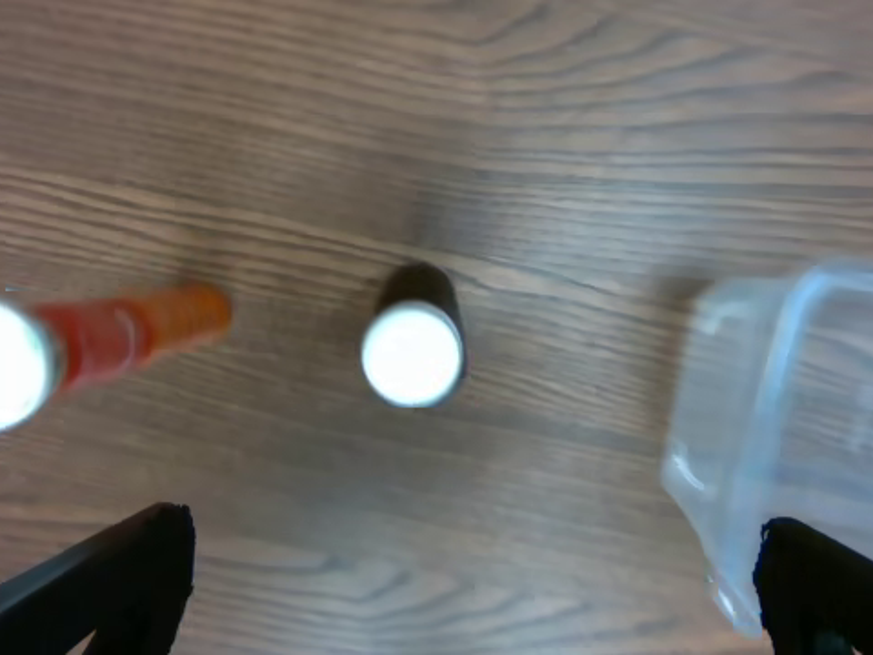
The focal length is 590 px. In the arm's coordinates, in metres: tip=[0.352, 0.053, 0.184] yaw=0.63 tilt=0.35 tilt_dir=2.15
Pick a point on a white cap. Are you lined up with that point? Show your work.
White cap: pixel (411, 344)
Going straight down, the gripper lands at: (465, 355)
Error right in the image ≈ -0.016 m
Error up in the image ≈ 0.020 m
Image right, in the arm's axes = (cos(yaw), sin(yaw)) = (cos(0.63), sin(0.63)) = (0.808, 0.589)
Image up, in the arm's axes = (-sin(yaw), cos(yaw)) = (-0.589, 0.808)
Move = error right × image right + error up × image up = -0.016 × (0.808, 0.589) + 0.020 × (-0.589, 0.808) = (-0.025, 0.007) m
New position = tip + move = (0.352, 0.053) + (-0.025, 0.007) = (0.327, 0.060) m
Length of the move = √((-0.025)² + 0.007²) = 0.026 m
Lined up (within 0.02 m)? 0.026 ≥ 0.02, so no
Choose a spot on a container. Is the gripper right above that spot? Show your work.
Container: pixel (861, 426)
Going straight down, the gripper lands at: (465, 355)
Error right in the image ≈ 0.199 m
Error up in the image ≈ -0.036 m
Image right, in the arm's axes = (cos(yaw), sin(yaw)) = (cos(0.63), sin(0.63)) = (0.808, 0.589)
Image up, in the arm's axes = (-sin(yaw), cos(yaw)) = (-0.589, 0.808)
Move = error right × image right + error up × image up = 0.199 × (0.808, 0.589) + (-0.036) × (-0.589, 0.808) = (0.182, 0.088) m
New position = tip + move = (0.352, 0.053) + (0.182, 0.088) = (0.534, 0.141) m
Length of the move = √(0.182² + 0.088²) = 0.202 m
Lined up (within 0.02 m)? 0.202 ≥ 0.02, so no
